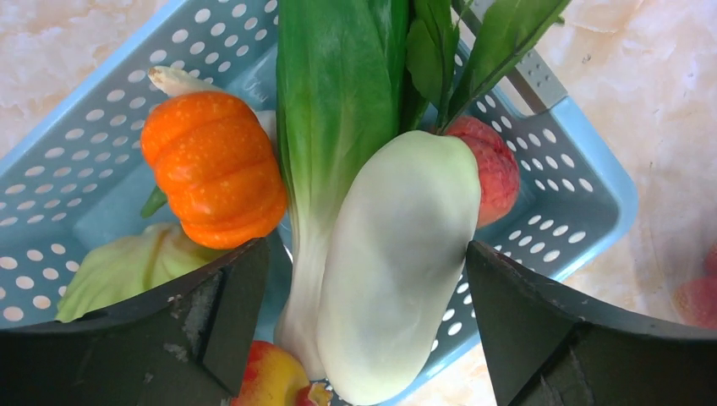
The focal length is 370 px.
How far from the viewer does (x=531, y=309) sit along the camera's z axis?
9.0 cm

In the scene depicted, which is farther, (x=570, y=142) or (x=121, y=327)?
(x=570, y=142)

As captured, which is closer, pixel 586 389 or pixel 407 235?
pixel 586 389

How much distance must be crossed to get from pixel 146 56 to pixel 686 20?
315 mm

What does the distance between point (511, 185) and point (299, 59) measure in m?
0.120

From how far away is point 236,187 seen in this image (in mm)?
161

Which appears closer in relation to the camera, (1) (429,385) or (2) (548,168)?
(2) (548,168)

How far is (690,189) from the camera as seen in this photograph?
23.8cm

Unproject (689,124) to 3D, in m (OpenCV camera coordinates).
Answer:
(0.210, -0.051, 0.234)

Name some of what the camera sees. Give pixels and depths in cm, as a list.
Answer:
- light blue basket [583, 203]: 18.3 cm
- red fruit [495, 169]: 17.9 cm
- orange pumpkin [211, 169]: 15.8 cm
- pale green cabbage [127, 271]: 18.4 cm
- white radish [397, 262]: 14.4 cm

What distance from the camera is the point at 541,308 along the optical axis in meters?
0.084

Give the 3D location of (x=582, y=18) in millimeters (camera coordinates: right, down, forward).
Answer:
(139, -118, 231)

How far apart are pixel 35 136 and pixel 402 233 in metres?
0.178

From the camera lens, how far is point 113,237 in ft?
0.849

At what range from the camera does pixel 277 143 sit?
0.188 metres

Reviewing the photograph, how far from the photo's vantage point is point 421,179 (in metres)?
0.141

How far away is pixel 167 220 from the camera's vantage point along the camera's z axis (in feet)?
0.840

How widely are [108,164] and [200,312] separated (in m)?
0.187
